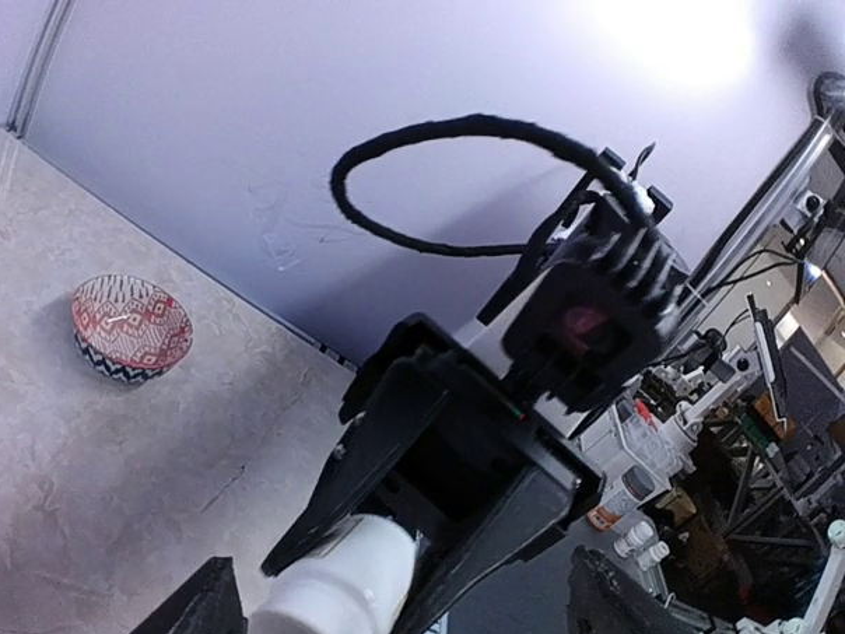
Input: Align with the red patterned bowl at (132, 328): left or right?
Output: left
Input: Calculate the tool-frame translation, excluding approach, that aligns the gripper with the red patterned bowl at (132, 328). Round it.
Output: left: 26 cm / down: 10 cm
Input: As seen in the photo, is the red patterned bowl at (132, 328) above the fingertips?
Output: yes
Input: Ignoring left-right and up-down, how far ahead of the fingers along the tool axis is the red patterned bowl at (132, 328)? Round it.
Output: around 33 cm
